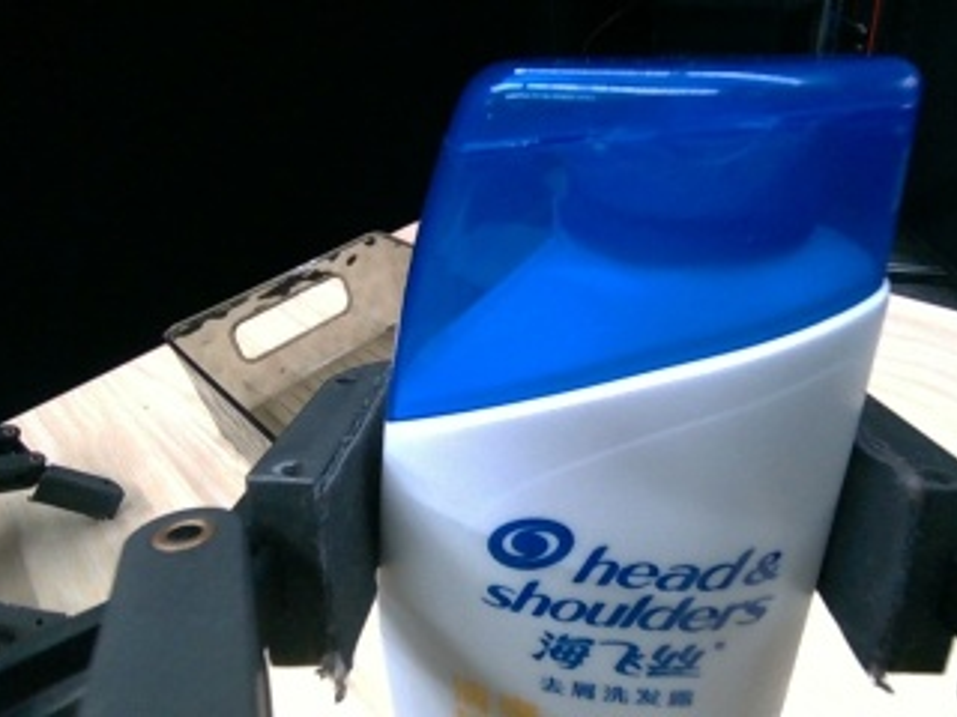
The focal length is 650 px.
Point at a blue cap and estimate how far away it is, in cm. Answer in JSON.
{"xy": [662, 204], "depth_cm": 5.9}
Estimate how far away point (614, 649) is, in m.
0.074
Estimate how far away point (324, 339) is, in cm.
45.2
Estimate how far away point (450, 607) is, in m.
0.077
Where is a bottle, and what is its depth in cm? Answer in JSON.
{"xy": [644, 306], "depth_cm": 6.2}
